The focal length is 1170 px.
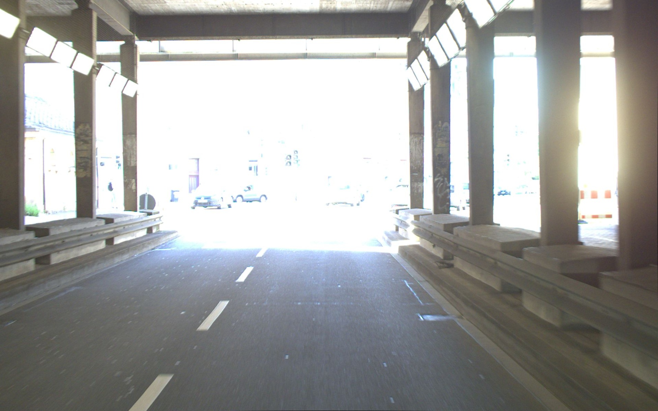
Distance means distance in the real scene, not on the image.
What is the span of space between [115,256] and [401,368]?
1416cm

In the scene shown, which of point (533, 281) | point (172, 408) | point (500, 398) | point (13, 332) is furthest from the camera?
point (13, 332)

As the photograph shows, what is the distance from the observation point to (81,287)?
18.4 m

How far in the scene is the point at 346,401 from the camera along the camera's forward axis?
8.47 meters

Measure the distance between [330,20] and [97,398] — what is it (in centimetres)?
2510

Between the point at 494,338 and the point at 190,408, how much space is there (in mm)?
4760

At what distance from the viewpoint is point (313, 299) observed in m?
16.0

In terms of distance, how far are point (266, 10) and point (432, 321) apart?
19.5 metres

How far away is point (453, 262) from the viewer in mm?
20153

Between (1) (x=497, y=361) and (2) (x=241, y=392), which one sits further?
(1) (x=497, y=361)

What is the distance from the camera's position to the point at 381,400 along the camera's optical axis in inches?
336

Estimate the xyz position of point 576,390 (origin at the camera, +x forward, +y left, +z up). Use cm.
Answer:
(813, -173, -130)

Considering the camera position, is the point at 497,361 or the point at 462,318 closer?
the point at 497,361

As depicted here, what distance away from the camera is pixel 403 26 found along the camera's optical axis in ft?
108

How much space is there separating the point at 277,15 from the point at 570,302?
23.6 m

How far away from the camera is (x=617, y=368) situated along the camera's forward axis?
28.3 ft

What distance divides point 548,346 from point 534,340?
0.50 m

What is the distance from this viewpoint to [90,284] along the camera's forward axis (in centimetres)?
1908

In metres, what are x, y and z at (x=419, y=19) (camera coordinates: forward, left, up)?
(32.76, -2.58, 5.05)

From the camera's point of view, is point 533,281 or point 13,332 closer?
point 533,281

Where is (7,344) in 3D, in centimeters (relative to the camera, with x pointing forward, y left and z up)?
(1190, 324, -144)

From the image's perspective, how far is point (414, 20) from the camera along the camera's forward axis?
32860 mm

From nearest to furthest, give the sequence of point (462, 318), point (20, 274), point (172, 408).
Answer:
point (172, 408)
point (462, 318)
point (20, 274)
